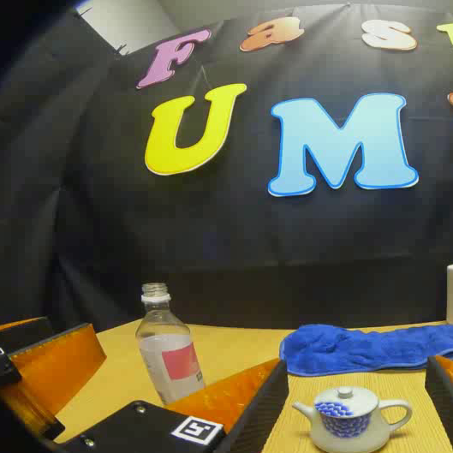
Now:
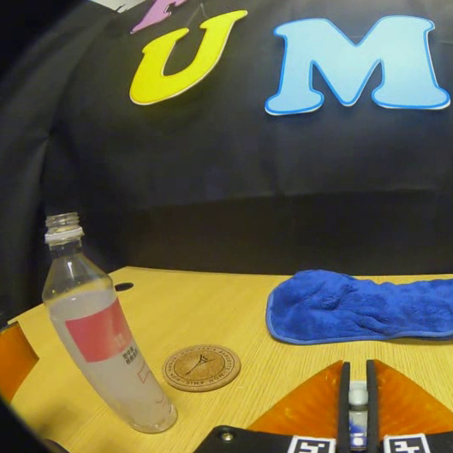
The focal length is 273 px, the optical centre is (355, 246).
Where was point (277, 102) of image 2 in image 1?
[277, 184]
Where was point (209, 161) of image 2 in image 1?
[221, 232]
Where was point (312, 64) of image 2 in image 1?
[305, 148]
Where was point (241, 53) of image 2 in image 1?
[243, 129]
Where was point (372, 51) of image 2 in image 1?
[353, 134]
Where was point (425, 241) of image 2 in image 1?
[404, 296]
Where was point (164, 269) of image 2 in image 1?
[181, 321]
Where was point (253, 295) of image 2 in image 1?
[265, 343]
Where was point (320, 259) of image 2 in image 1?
[318, 314]
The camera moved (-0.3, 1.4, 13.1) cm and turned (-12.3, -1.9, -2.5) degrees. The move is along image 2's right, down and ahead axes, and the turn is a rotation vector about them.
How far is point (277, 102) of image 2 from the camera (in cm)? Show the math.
Same point in image 1: (277, 184)
Lens distortion: too large to triangulate
Depth by eye: about 48.6 cm
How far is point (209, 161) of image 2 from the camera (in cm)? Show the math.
Same point in image 1: (221, 232)
Lens distortion: too large to triangulate
Depth by eye: about 51.8 cm
